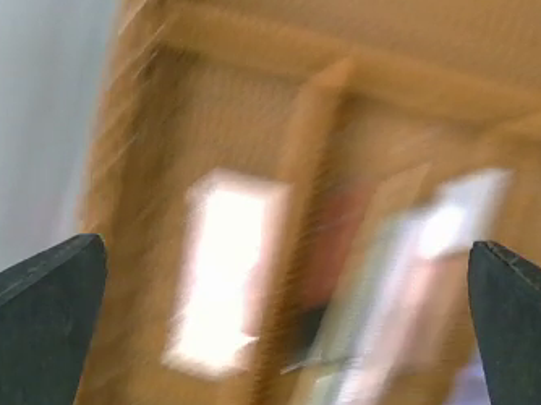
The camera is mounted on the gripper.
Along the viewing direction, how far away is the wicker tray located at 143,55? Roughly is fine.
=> 35 cm
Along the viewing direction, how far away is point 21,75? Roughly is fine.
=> 37 cm
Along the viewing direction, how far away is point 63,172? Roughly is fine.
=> 38 cm
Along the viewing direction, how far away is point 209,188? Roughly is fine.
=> 37 cm
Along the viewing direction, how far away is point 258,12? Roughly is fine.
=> 34 cm
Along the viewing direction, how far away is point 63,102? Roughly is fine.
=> 37 cm
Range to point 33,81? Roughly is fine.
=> 37 cm
